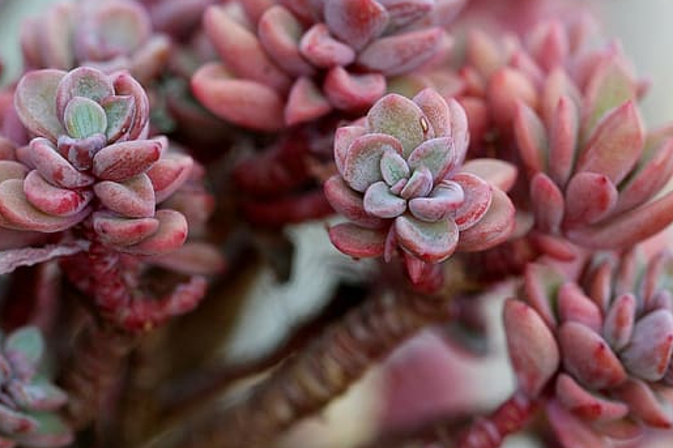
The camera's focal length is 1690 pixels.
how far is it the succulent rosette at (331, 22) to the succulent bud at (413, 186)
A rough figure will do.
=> 3 cm
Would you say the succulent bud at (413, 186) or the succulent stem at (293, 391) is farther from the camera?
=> the succulent stem
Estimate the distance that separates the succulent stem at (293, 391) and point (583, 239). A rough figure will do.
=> 5 cm
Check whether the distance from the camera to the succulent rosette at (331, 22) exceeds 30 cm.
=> no
